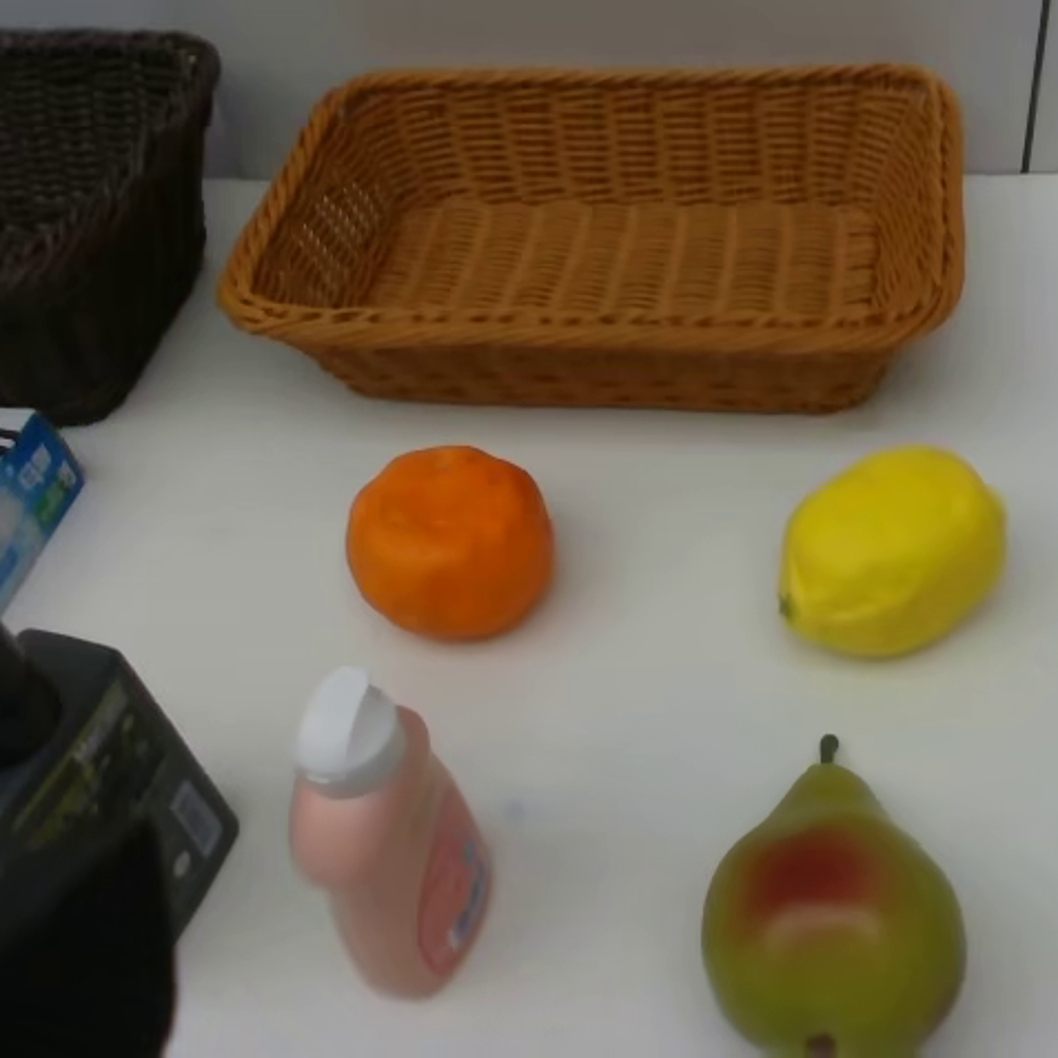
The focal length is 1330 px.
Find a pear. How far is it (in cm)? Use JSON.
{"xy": [830, 934], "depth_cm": 34.0}
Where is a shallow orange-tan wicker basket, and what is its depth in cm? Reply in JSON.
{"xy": [644, 238], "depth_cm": 63.6}
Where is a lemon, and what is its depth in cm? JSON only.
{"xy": [894, 548], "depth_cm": 43.5}
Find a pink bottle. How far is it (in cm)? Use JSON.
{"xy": [387, 837], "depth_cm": 35.5}
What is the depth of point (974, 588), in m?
0.452
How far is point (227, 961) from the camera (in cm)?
42.2
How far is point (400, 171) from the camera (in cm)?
65.7
